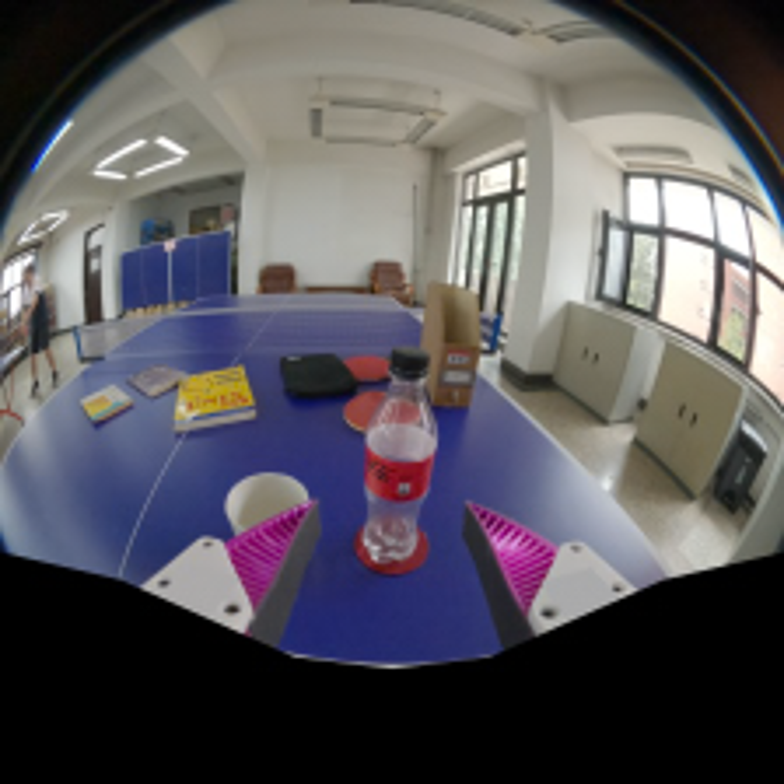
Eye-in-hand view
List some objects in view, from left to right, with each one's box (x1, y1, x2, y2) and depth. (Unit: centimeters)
- yellow book: [175, 364, 256, 430]; 60.1 cm
- white cup: [224, 472, 308, 536]; 29.9 cm
- brown armchair: [256, 262, 298, 294]; 510.6 cm
- black pouch: [280, 354, 357, 399]; 74.8 cm
- red round coaster: [343, 357, 388, 382]; 82.8 cm
- red round coaster: [343, 392, 385, 430]; 62.6 cm
- red table tennis paddle: [343, 392, 420, 434]; 62.6 cm
- red round coaster: [354, 528, 430, 574]; 33.1 cm
- plastic bottle: [364, 346, 438, 564]; 23.3 cm
- brown armchair: [371, 262, 413, 304]; 567.8 cm
- cardboard box: [420, 284, 480, 406]; 71.0 cm
- gray metal cabinet: [553, 301, 658, 424]; 227.2 cm

